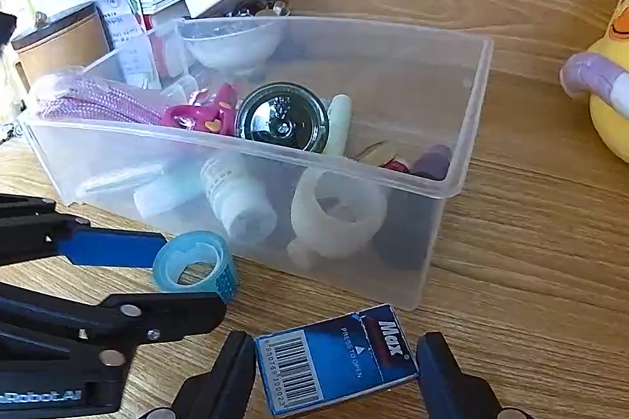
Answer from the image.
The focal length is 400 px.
Of the small blue Max box at x=334, y=360 and the tape at x=195, y=265, nearest the camera position is the small blue Max box.
The object referred to as the small blue Max box at x=334, y=360 is roughly 46 mm long.
The distance between the camera and the bin at x=470, y=126 comes out to 134 mm.
